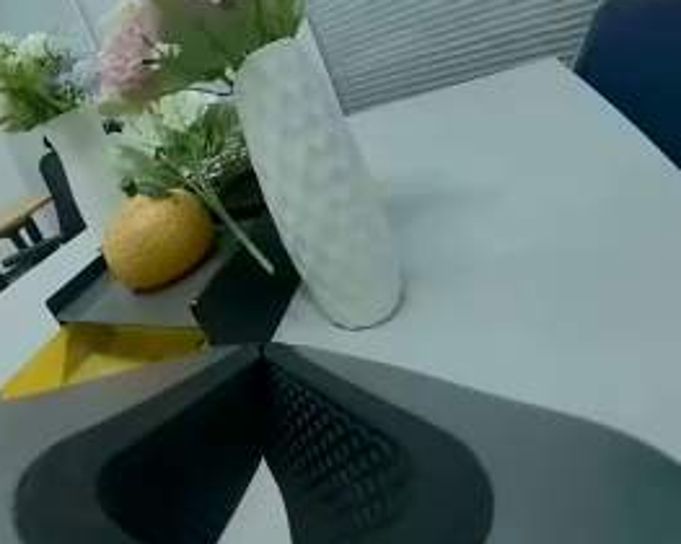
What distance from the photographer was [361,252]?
26.2 cm

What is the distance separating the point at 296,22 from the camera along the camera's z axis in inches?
8.74

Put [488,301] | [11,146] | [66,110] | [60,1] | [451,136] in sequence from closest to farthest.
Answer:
[488,301], [66,110], [451,136], [60,1], [11,146]

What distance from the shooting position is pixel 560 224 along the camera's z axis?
12.07 inches

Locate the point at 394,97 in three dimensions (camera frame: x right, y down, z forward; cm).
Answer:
(17.2, -49.4, 106.0)

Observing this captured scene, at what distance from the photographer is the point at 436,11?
0.86 m

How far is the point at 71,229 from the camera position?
161.4 centimetres

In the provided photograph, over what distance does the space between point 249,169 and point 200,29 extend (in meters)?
0.24

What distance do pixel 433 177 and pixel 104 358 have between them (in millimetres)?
397

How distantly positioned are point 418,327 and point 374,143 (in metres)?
0.39

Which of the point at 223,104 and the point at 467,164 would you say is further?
the point at 467,164

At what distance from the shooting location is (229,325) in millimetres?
272

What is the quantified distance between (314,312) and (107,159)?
30.2 centimetres

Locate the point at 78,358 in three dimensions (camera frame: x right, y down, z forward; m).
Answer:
(-0.250, 0.100, 0.344)

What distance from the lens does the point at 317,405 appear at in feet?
0.30

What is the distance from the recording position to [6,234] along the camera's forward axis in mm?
1419

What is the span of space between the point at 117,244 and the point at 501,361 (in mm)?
287

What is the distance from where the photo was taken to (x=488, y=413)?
3.23 inches

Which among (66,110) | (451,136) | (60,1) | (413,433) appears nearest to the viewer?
(413,433)

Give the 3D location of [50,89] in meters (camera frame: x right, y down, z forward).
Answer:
(-0.308, -0.180, 0.311)

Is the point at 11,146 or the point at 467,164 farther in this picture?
the point at 11,146

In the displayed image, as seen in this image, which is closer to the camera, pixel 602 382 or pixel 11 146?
pixel 602 382

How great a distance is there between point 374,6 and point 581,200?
87.7 centimetres
